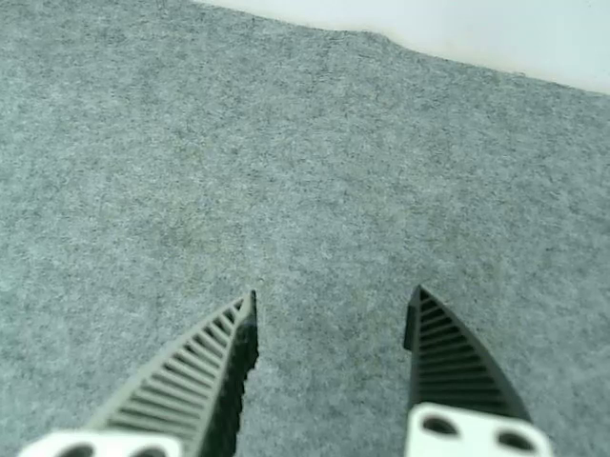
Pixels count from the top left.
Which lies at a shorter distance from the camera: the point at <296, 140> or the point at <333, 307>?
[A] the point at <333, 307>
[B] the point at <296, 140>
A
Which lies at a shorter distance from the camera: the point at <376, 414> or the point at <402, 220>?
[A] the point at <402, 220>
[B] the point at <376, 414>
B
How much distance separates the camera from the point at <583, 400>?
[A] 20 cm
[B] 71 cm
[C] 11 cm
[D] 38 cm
A
